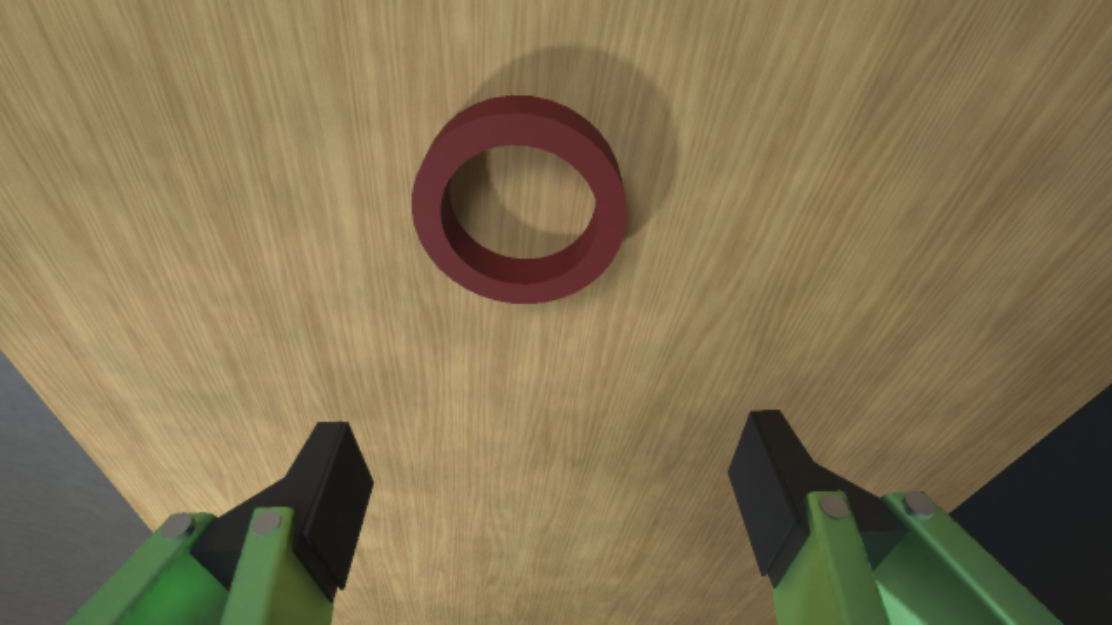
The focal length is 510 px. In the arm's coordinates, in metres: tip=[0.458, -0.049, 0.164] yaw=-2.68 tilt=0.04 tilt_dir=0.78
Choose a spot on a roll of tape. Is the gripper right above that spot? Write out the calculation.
Roll of tape: at (534, 131)
Spot straight below the gripper: (558, 145)
Error right in the image ~ -0.010 m
Error up in the image ~ 0.016 m
Image right, in the arm's axes = (cos(yaw), sin(yaw)) = (cos(-2.68), sin(-2.68)) = (-0.895, -0.445)
Image up, in the arm's axes = (-sin(yaw), cos(yaw)) = (0.445, -0.895)
Move = error right * image right + error up * image up = -0.010 * (-0.895, -0.445) + 0.016 * (0.445, -0.895) = (0.016, -0.010) m
Target = tip + move = (0.458, -0.049) + (0.016, -0.010) = (0.474, -0.059) m
Length of the move = sqrt(0.016**2 + (-0.010)**2) = 0.019 m
Lined up (within 0.02 m)? 0.019 < 0.02, so yes
